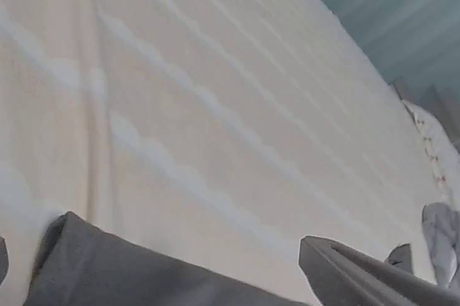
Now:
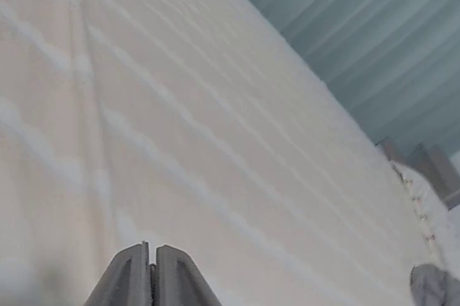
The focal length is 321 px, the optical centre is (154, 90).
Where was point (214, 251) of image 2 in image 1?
[224, 166]
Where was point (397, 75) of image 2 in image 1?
[411, 14]
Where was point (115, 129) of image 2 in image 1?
[114, 33]
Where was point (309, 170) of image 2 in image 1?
[322, 97]
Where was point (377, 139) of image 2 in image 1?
[389, 79]
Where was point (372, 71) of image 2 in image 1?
[386, 9]
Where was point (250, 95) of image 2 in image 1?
[261, 17]
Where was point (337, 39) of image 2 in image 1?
out of view
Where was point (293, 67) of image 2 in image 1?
out of view
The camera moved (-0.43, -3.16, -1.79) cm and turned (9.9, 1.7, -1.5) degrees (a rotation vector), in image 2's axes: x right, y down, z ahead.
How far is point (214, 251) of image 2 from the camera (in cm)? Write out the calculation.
Match in image 1: (224, 166)
Lens distortion: too large to triangulate
Depth ≈ 23.1 cm
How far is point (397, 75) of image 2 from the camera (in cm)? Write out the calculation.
Match in image 1: (411, 14)
Lens distortion: too large to triangulate
Depth ≈ 133.1 cm
